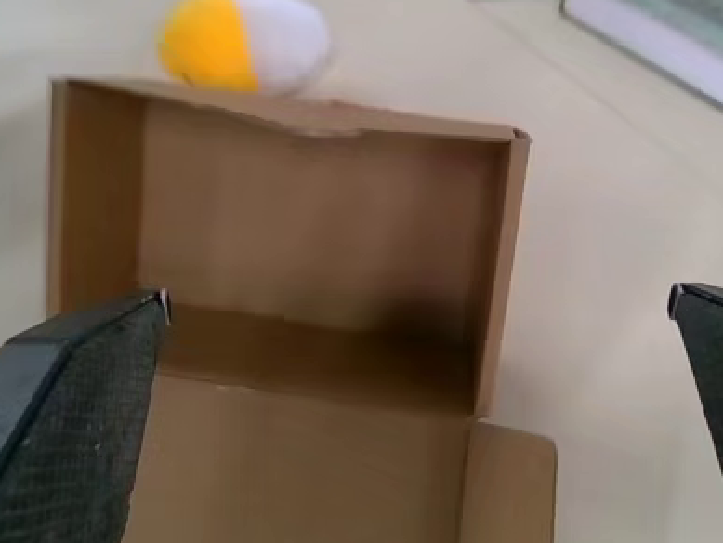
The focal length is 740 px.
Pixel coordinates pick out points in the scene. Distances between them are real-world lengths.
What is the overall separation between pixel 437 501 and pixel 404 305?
3.25 inches

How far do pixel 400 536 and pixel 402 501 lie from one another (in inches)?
0.41

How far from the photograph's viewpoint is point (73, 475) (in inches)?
2.90

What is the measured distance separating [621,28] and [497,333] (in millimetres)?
333

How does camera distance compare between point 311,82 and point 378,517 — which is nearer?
point 378,517

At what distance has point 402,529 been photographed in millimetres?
214

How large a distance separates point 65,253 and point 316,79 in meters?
0.232

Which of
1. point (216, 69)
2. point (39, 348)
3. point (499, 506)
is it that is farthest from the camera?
point (216, 69)

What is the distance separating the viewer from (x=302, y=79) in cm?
40.9

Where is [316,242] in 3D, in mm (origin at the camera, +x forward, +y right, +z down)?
(277, -17, -11)

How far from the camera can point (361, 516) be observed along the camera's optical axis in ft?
0.711

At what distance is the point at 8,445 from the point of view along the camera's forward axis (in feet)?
0.208

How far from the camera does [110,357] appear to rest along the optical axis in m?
0.084

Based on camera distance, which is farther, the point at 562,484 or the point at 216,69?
the point at 216,69

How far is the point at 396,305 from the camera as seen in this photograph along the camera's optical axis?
280mm

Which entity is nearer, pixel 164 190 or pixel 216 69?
pixel 164 190

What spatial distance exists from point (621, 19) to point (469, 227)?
0.292 m

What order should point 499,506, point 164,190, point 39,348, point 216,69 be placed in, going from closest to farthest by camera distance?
1. point 39,348
2. point 499,506
3. point 164,190
4. point 216,69

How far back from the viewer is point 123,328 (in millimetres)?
88

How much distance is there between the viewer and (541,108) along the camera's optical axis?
0.419m

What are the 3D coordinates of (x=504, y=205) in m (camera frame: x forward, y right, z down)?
(0.216, 0.043, -0.020)

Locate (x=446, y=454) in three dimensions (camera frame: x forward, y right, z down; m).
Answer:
(0.227, 0.026, 0.056)

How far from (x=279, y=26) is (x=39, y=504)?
0.359 metres
